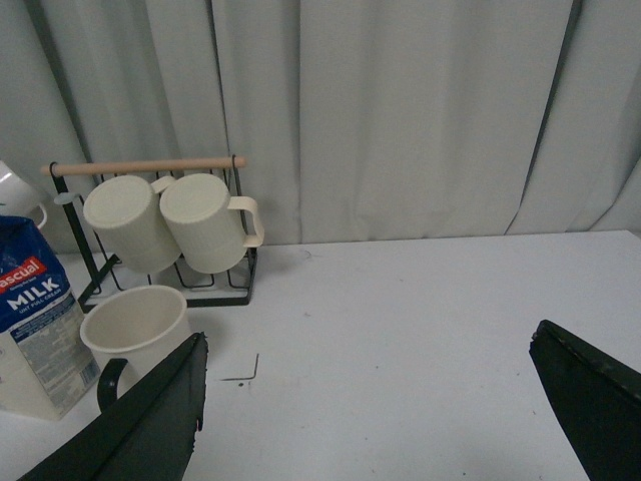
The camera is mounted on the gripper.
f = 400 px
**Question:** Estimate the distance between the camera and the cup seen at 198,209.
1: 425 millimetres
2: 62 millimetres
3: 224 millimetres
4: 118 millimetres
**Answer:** 1

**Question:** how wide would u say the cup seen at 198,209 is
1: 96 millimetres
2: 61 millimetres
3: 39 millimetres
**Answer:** 1

